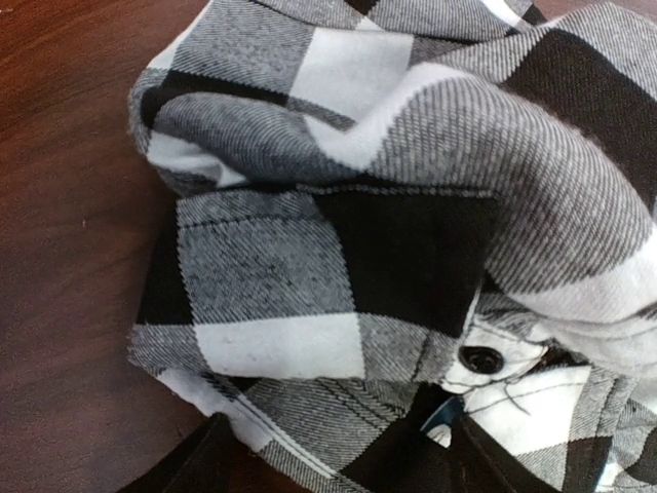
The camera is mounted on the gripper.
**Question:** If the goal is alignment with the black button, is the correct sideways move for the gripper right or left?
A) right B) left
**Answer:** A) right

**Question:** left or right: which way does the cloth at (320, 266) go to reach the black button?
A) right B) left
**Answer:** A) right

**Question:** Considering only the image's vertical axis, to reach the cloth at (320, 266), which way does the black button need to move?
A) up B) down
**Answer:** A) up

